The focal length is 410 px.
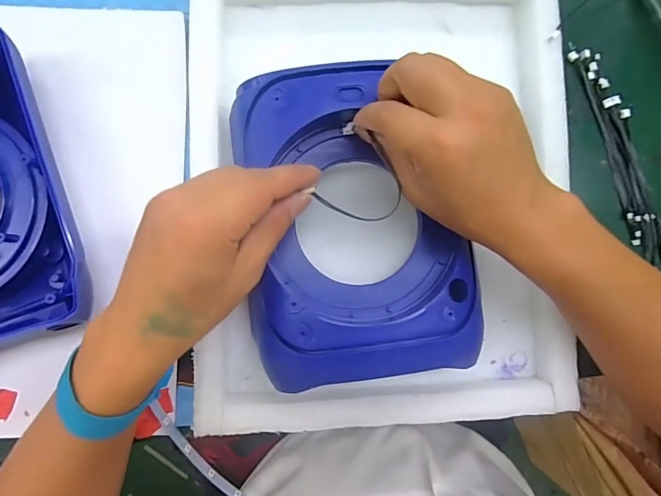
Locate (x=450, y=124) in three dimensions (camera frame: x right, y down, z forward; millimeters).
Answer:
(64, -66, 220)

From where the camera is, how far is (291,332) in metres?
0.271

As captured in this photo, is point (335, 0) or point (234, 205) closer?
point (234, 205)

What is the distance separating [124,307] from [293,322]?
0.102m

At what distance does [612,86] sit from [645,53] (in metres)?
0.049

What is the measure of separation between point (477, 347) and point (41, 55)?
405 millimetres

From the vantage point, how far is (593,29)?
1.265ft

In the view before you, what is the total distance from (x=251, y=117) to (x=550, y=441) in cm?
95.0

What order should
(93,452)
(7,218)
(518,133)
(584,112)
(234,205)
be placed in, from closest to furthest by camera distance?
(234,205) → (518,133) → (93,452) → (7,218) → (584,112)

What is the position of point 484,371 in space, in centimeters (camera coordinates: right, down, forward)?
(12.4, 9.9, 33.1)

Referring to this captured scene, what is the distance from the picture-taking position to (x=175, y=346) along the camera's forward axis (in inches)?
9.07

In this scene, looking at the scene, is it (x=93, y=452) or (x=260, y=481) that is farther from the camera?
(x=260, y=481)

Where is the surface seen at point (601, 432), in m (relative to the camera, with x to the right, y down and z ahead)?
(0.481, 0.328, 0.730)

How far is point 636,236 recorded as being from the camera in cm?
37.0

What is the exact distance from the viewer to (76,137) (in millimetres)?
341

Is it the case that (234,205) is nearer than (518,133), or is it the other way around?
(234,205)

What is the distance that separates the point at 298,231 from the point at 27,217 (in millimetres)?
195

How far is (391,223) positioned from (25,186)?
270mm

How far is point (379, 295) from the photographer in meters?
0.306

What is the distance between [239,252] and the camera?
9.26 inches

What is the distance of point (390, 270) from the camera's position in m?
0.313

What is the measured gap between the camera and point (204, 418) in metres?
0.289

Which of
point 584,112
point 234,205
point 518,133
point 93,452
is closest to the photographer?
point 234,205
